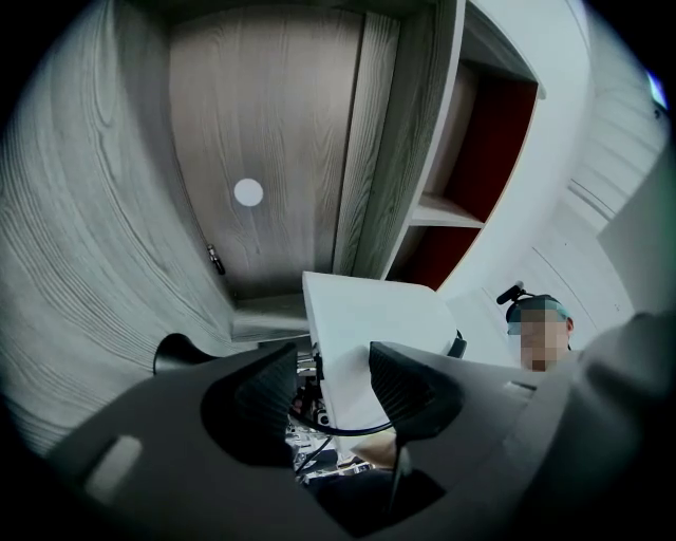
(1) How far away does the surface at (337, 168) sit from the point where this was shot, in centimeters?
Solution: 24.8 centimeters
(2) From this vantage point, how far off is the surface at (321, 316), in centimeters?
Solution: 11.2 centimeters
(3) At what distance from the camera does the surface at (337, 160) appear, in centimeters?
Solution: 23.7 centimeters
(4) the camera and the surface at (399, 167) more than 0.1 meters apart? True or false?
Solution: true
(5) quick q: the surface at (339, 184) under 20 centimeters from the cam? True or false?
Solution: false
